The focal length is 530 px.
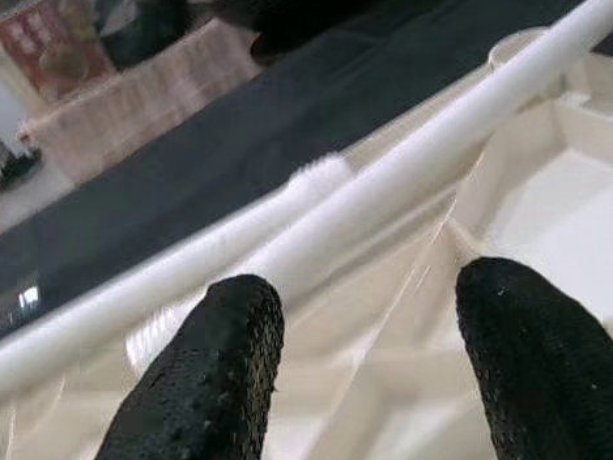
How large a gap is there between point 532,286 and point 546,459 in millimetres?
26

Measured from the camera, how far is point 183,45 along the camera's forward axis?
931 mm

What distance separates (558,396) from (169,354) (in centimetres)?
5.2

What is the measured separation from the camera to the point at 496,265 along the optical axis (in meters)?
0.09

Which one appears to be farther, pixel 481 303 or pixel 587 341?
pixel 481 303

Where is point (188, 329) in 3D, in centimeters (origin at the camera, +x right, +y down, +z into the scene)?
(-1.7, 1.5, 8.0)

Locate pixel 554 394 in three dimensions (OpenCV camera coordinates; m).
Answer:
(0.032, 0.021, 0.066)

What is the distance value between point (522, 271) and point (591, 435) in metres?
0.03

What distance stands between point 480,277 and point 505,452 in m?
0.03

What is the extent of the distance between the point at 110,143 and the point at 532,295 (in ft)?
3.14

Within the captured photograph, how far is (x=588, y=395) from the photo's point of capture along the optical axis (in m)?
0.06

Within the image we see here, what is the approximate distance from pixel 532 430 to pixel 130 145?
3.144ft

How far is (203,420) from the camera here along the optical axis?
0.206 ft

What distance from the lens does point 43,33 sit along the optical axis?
0.95 meters

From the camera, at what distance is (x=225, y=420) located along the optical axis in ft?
0.21

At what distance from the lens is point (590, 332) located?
0.07 m

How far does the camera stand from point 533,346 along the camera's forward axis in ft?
0.23

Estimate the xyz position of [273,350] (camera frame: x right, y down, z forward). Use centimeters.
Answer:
(-0.5, 2.1, 9.2)

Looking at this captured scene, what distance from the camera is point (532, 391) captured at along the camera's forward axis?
71 millimetres

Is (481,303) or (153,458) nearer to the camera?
(153,458)
